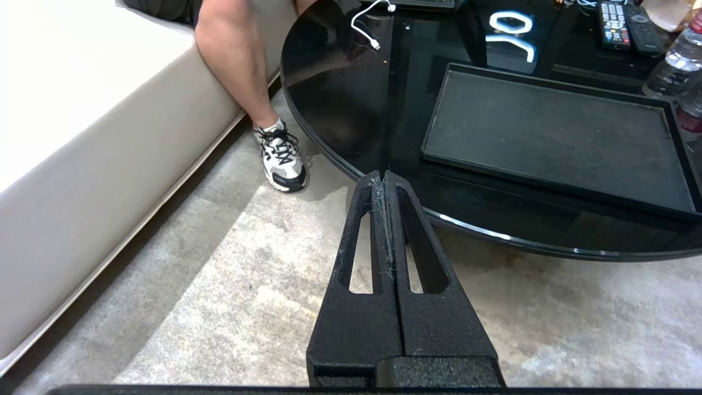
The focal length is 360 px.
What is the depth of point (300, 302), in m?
0.850
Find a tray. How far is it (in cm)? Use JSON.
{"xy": [566, 137], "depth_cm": 53.0}
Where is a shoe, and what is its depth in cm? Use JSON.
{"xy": [283, 165], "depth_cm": 99.5}
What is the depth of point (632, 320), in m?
0.796
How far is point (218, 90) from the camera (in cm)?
94.4
